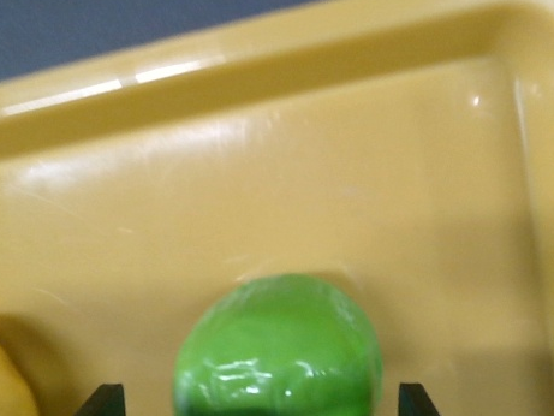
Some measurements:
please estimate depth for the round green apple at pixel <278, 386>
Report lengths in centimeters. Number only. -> 13.6
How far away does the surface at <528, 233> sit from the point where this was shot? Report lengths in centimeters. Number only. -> 18.3
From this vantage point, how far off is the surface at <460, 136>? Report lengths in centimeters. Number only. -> 18.6
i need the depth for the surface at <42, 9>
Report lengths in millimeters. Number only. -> 211
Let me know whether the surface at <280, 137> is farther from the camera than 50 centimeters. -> No
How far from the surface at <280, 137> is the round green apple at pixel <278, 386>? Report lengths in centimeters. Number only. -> 10.3
